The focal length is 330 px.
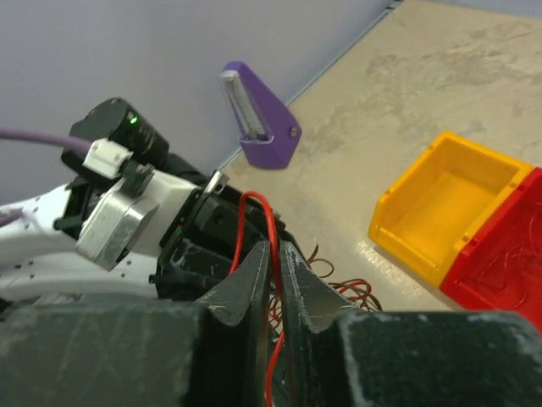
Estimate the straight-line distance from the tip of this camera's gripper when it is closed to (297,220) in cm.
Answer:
44.1

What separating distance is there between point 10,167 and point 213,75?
396 mm

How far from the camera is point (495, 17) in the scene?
63.0 centimetres

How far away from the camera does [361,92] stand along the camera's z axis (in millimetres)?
678

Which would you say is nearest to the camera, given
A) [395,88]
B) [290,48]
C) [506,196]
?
[506,196]

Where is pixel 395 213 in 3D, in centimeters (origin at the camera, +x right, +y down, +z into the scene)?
(17.2, 0.7, 48.4)

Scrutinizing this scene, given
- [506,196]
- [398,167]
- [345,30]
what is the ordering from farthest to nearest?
[345,30] → [398,167] → [506,196]

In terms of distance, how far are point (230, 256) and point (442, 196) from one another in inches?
14.94

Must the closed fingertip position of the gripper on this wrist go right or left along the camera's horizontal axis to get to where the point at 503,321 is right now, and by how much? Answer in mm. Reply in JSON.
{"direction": "right", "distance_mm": 24}

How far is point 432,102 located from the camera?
593mm

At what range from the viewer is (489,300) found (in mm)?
408

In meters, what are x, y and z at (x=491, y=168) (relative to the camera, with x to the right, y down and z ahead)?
(0.281, -0.053, 0.434)

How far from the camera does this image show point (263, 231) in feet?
0.83

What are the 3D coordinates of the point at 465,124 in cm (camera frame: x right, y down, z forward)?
(31.0, -13.9, 54.5)

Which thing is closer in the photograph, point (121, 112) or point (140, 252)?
point (140, 252)

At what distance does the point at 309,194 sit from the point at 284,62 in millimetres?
341

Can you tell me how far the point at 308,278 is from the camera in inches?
3.91

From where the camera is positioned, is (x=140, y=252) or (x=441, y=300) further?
(x=441, y=300)

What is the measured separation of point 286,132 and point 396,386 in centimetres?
63.3

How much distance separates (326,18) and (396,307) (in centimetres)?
64.0

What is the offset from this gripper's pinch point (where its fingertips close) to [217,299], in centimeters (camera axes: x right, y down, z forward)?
(-1.4, 0.5, -6.6)

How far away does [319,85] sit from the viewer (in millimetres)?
744

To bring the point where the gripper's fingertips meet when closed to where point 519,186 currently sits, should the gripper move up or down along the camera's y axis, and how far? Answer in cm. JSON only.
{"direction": "up", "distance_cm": 4.3}

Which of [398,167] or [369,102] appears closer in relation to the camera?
[398,167]

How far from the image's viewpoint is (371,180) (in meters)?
0.57

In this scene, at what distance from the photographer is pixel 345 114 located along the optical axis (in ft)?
2.19

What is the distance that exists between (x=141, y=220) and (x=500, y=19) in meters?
0.76
